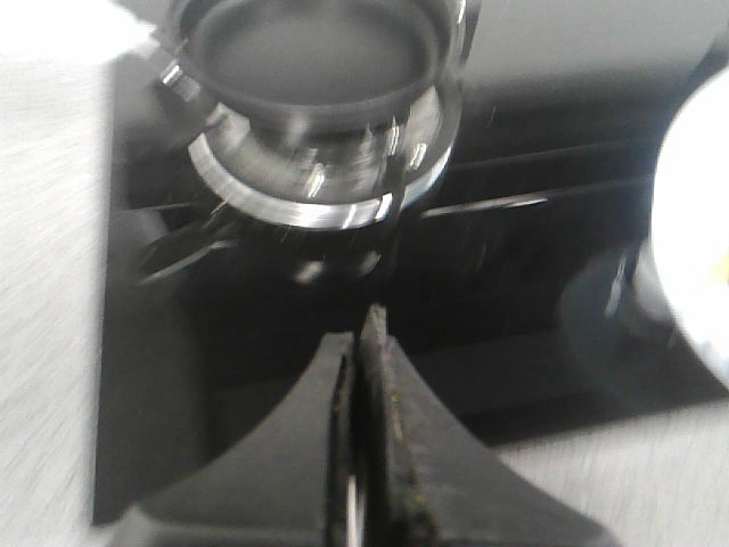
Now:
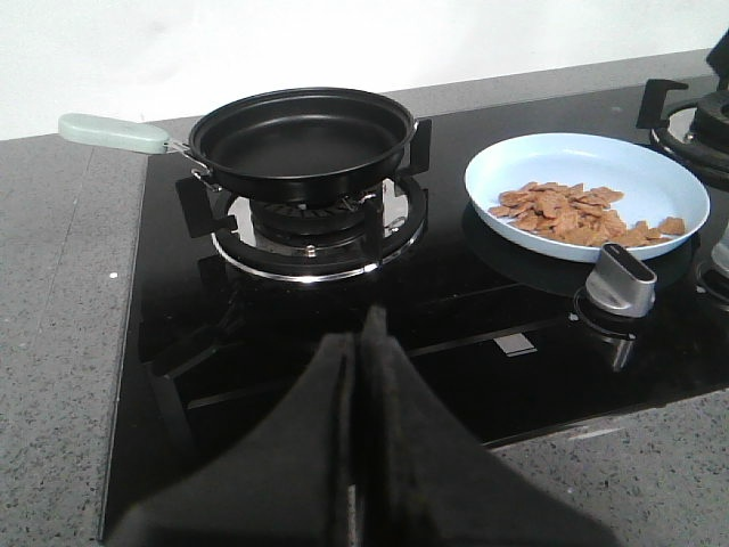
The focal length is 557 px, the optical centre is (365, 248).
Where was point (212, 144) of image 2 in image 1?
[192, 23]
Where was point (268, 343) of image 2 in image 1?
[265, 288]
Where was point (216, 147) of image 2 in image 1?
[198, 28]
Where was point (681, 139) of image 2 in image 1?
out of view
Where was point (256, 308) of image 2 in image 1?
[252, 239]
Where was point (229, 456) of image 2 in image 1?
on the gripper
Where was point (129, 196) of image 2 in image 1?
[99, 64]
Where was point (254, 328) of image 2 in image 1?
[249, 267]
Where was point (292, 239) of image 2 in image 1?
[293, 153]
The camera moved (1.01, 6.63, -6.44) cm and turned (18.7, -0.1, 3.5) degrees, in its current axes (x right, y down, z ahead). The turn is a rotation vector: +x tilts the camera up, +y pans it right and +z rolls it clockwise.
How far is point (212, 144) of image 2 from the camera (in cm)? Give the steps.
In image 1: (192, 23)
Lens distortion: small
With the camera's turn undone = (192, 23) rotated by (-18.7, 0.1, -3.5) degrees = (198, 226)
Disparity in y = 226 - 144 = 82 px
Pixels from centre = 226 - 248 = -22 px
Depth = (focal length × move down - pixels from centre × move ahead) / disparity = (557 × 6.63 - (-22) × (-6.44)) / 82 = (3692.91 - 141.68) / 82 = 3551.23 / 82 = 43.3 cm
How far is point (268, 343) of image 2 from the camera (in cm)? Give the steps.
In image 1: (265, 288)
Lens distortion: small
With the camera's turn undone = (265, 288) rotated by (-18.7, 0.1, -3.5) degrees = (266, 489)
Disparity in y = 489 - 343 = 146 px
Pixels from centre = 489 - 248 = 241 px
Depth = (focal length × move down - pixels from centre × move ahead) / disparity = (557 × 6.63 - 241 × (-6.44)) / 146 = (3692.91 - (-1552.04)) / 146 = 5244.95 / 146 = 35.9 cm
